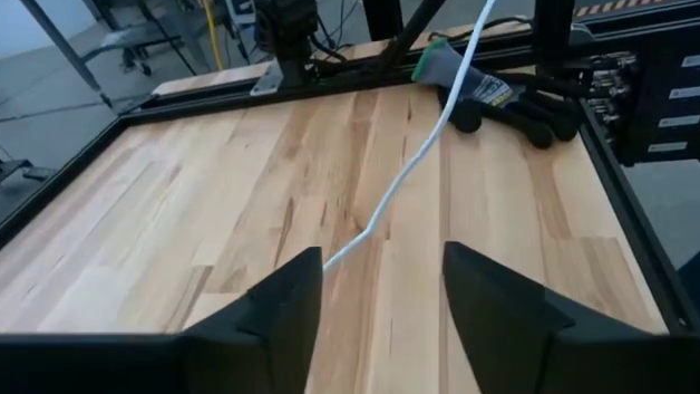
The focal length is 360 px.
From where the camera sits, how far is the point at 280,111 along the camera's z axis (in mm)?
572

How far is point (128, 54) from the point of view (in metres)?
3.54

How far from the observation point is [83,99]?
3.26 meters

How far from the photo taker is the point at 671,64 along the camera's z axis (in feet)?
1.44

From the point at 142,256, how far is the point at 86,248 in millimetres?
98

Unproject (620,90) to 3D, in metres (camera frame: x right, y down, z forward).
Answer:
(0.374, -0.146, 0.493)

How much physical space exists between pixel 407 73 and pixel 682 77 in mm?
341

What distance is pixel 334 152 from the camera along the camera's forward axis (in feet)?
1.48

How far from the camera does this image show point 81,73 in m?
3.04

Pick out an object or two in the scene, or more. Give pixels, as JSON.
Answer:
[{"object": "cord", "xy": [411, 163]}]

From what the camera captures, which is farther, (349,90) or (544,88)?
(349,90)

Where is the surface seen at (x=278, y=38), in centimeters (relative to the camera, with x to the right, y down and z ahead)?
(-10.3, -22.7, 52.0)

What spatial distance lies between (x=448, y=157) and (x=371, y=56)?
0.27 m

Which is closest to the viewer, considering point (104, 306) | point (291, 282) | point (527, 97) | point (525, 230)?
point (291, 282)

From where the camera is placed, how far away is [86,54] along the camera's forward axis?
10.097 feet

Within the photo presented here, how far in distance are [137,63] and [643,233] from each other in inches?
166.61

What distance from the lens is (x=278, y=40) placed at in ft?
1.71

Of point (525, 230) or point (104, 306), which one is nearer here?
point (525, 230)
